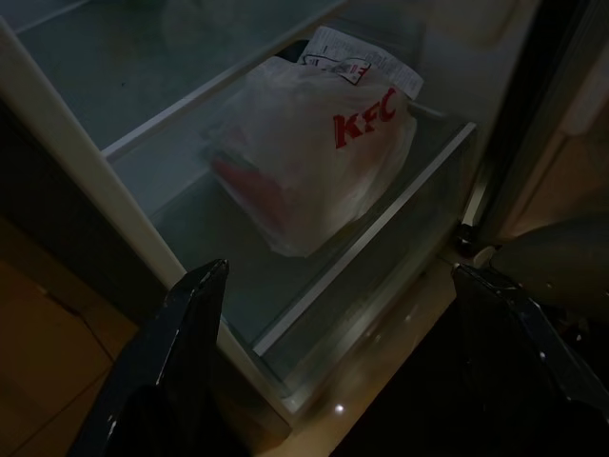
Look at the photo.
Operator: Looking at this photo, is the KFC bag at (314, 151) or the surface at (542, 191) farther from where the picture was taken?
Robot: The surface at (542, 191) is further away.
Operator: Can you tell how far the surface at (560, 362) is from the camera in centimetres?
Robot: I'd estimate 6.9cm.
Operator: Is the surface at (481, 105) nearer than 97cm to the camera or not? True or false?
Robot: true
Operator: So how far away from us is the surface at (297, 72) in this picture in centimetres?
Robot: Around 46.0cm.
